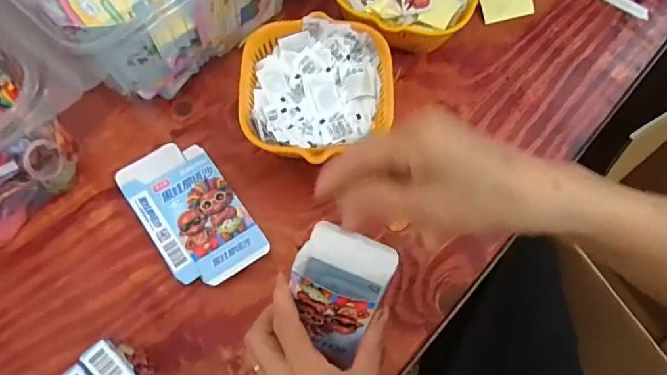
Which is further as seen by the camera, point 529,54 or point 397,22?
point 529,54

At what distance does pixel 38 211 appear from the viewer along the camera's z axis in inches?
16.96

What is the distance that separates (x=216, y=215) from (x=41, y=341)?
186 millimetres

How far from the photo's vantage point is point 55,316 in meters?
0.399

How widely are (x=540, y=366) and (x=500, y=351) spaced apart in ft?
0.150

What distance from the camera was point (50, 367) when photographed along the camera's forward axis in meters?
0.379

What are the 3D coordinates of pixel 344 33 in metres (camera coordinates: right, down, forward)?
(0.011, -0.145, 0.440)

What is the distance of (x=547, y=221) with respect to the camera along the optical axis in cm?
24.4

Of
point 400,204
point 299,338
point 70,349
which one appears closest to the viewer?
point 400,204

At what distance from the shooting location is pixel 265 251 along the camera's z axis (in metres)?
0.408

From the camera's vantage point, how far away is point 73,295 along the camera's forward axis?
40.7 cm

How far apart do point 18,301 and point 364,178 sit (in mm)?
350

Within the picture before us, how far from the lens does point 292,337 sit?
308 millimetres

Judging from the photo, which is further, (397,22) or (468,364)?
(468,364)

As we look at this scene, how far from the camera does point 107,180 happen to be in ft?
1.449

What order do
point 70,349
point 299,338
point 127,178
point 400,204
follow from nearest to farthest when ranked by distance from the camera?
point 400,204
point 299,338
point 70,349
point 127,178

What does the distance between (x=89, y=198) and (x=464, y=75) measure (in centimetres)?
40.8

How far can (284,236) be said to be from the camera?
0.418m

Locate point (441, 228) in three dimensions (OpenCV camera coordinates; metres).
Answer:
(0.070, 0.027, 0.284)

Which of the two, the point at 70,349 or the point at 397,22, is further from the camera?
the point at 397,22

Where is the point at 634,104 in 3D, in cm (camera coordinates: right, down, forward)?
(55.4, -15.1, 81.9)

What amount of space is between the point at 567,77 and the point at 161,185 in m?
0.439

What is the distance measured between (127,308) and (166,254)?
0.195ft
